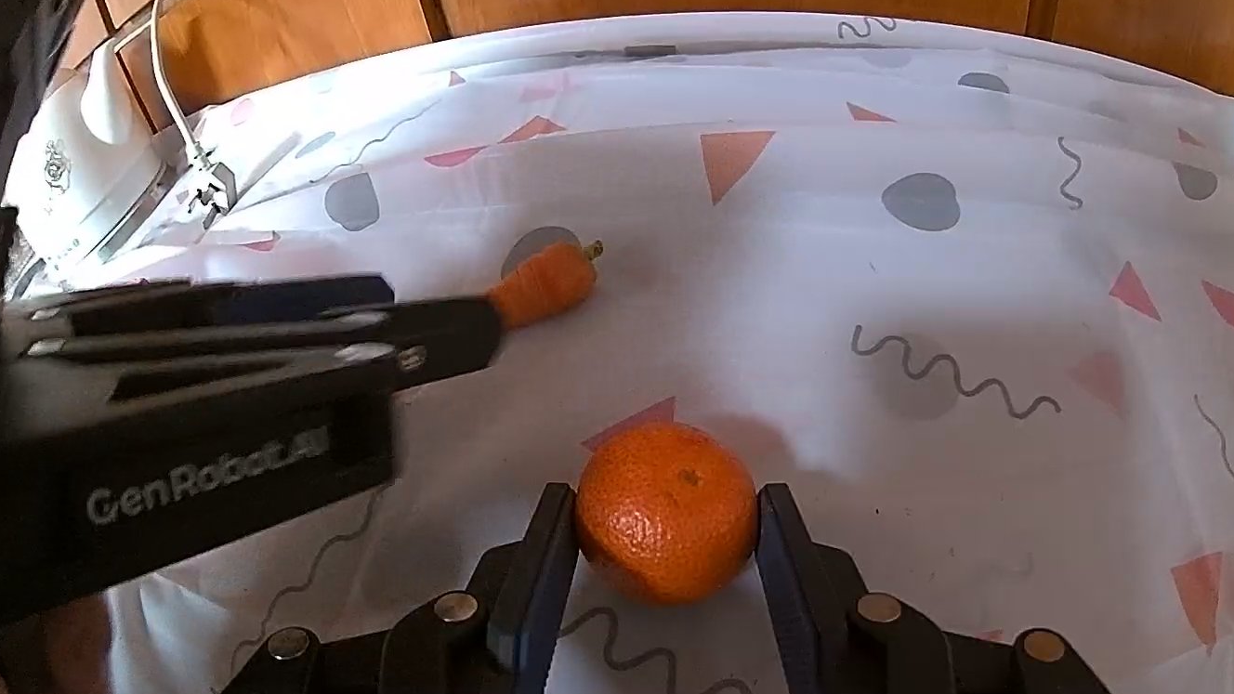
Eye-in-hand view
Comparing the carrot near column 550, row 281 and the orange near column 664, row 508, the more distant object is the carrot.
To fit around the orange near column 664, row 508, the fingers should spread 0.036 m.
